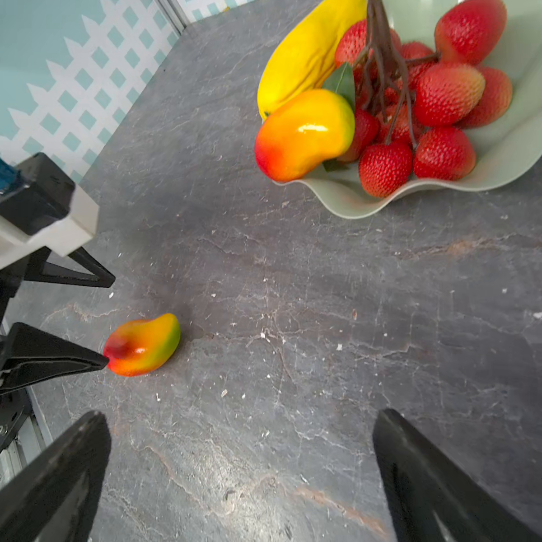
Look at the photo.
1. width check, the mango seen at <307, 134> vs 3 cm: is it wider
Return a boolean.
true
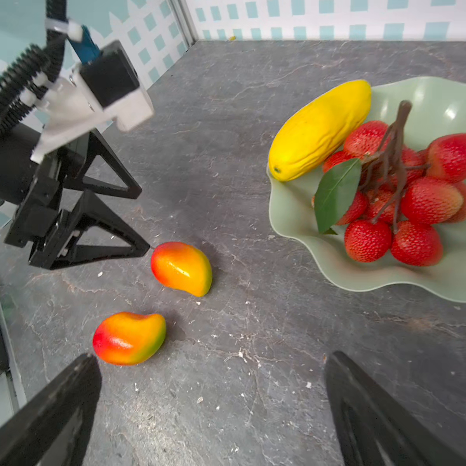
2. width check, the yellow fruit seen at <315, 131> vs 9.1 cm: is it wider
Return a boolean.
false
